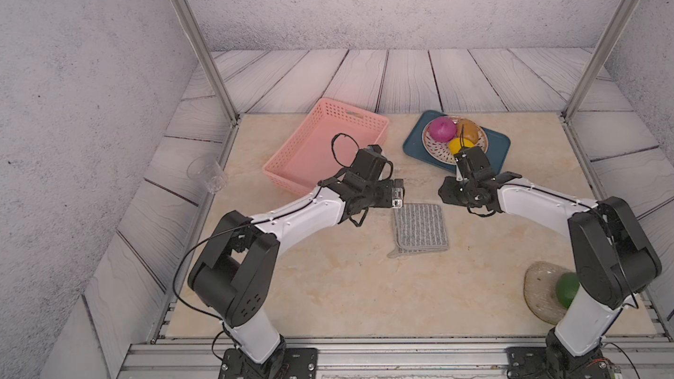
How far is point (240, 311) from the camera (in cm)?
45.8
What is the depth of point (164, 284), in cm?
89.9
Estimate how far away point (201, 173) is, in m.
1.03
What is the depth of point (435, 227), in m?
0.94
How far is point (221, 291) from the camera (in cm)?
47.7
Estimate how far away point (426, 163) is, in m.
1.09
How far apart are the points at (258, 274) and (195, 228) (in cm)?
67.7
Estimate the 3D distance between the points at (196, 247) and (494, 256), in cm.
71.6
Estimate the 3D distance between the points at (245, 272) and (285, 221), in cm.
9.0
